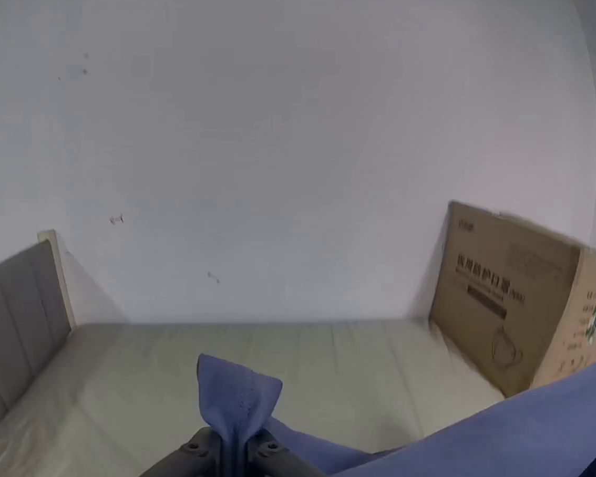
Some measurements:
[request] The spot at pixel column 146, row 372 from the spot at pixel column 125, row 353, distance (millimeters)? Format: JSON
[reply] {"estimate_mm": 135}
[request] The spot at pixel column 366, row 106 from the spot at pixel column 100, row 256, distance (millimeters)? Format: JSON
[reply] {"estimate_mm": 1076}
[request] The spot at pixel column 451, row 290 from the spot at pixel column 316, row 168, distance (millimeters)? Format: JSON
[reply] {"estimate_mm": 708}
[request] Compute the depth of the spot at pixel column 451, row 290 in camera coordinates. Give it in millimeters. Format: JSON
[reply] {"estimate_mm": 1116}
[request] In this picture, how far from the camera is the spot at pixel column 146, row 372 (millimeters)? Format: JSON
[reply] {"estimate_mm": 698}
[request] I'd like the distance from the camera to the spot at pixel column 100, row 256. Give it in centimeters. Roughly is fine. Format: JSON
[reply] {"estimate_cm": 90}
